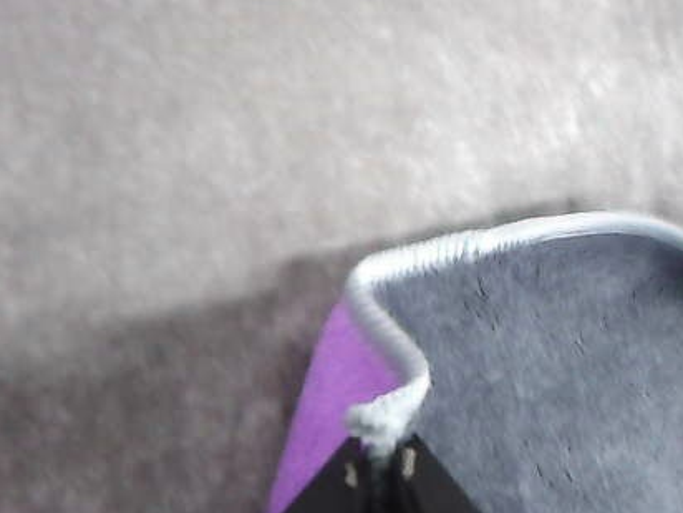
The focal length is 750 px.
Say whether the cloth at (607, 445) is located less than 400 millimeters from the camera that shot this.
yes

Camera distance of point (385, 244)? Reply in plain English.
It's roughly 172 millimeters from the lens.

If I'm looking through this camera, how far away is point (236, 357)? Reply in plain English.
About 142 millimeters from the camera.

